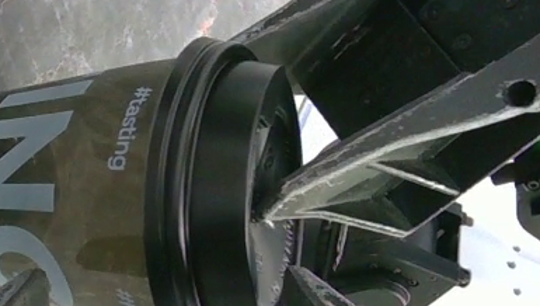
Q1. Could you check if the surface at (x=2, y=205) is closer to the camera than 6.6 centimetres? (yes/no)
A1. no

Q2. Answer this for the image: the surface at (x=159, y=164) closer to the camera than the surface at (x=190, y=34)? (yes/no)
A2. yes

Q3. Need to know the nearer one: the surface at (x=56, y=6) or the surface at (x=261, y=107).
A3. the surface at (x=261, y=107)

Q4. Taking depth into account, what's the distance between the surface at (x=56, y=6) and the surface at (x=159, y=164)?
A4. 13.7 centimetres

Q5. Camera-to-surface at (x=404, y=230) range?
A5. 22.7 centimetres

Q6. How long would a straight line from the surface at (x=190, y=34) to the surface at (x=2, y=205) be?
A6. 23.5 centimetres

